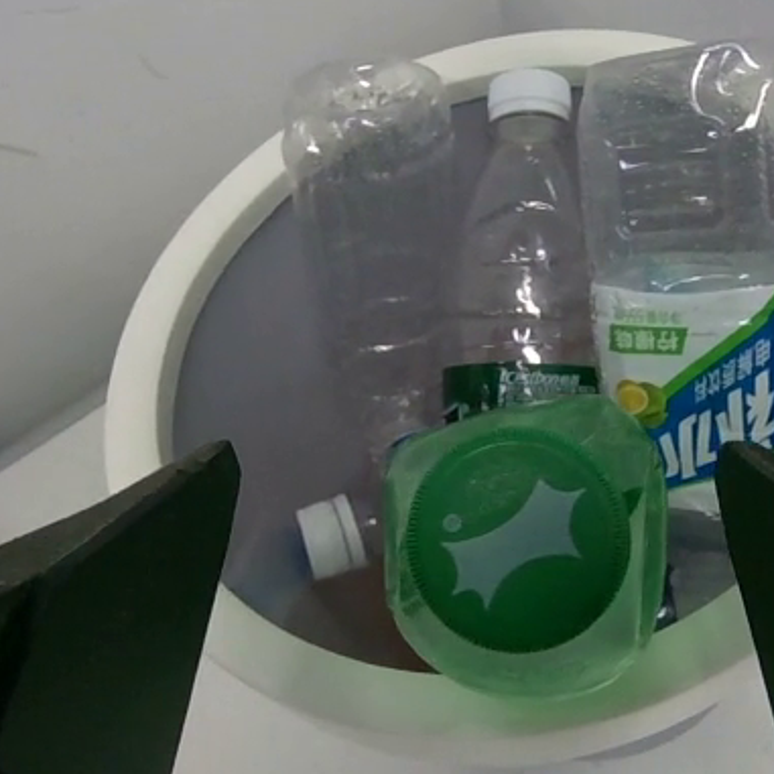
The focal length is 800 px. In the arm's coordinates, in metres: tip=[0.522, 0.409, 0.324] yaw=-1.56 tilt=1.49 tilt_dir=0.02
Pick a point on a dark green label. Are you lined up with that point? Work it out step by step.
Dark green label: at (500, 382)
Spot straight below the gripper: (608, 765)
Offset right in the image ≈ -0.011 m
Offset up in the image ≈ 0.082 m
Image right, in the arm's axes = (cos(yaw), sin(yaw)) = (cos(-1.56), sin(-1.56)) = (0.011, -1.000)
Image up, in the arm's axes = (-sin(yaw), cos(yaw)) = (1.000, 0.011)
Move = offset right * image right + offset up * image up = -0.011 * (0.011, -1.000) + 0.082 * (1.000, 0.011) = (0.082, 0.012) m
Goal = tip + move = (0.522, 0.409) + (0.082, 0.012) = (0.604, 0.421) m
Distance to move = sqrt(0.082^2 + 0.012^2) = 0.083 m
Lined up (within 0.02 m)? 0.083 >= 0.02, so no
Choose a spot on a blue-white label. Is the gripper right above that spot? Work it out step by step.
Blue-white label: at (703, 366)
Spot straight below the gripper: (608, 765)
Offset right in the image ≈ 0.055 m
Offset up in the image ≈ 0.067 m
Image right, in the arm's axes = (cos(yaw), sin(yaw)) = (cos(-1.56), sin(-1.56)) = (0.011, -1.000)
Image up, in the arm's axes = (-sin(yaw), cos(yaw)) = (1.000, 0.011)
Move = offset right * image right + offset up * image up = 0.055 * (0.011, -1.000) + 0.067 * (1.000, 0.011) = (0.068, -0.054) m
Goal = tip + move = (0.522, 0.409) + (0.068, -0.054) = (0.590, 0.355) m
Distance to move = sqrt(0.068^2 + (-0.054)^2) = 0.087 m
Lined up (within 0.02 m)? 0.087 >= 0.02, so no
